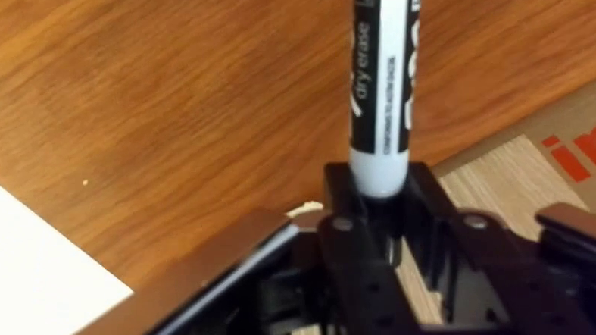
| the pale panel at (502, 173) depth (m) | 0.26 |
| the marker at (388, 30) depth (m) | 0.13 |
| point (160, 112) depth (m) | 0.24 |
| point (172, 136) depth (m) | 0.25 |
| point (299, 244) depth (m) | 0.12 |
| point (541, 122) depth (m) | 0.26 |
